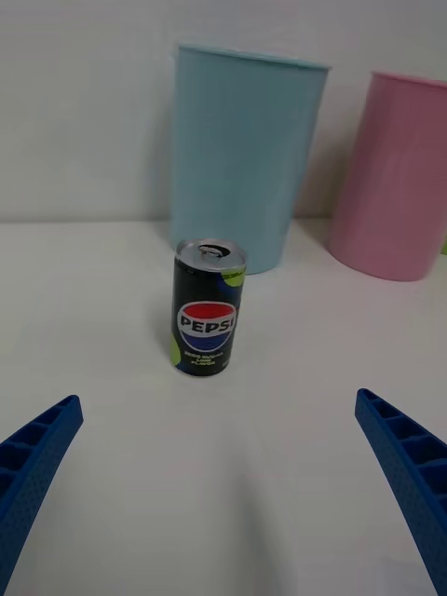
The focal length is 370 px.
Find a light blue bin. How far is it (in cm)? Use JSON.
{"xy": [244, 155], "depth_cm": 36.5}
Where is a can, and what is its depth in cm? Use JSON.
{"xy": [209, 306], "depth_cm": 25.8}
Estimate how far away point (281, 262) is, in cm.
49.4
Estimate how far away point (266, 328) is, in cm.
36.7
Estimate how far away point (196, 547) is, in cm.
19.1
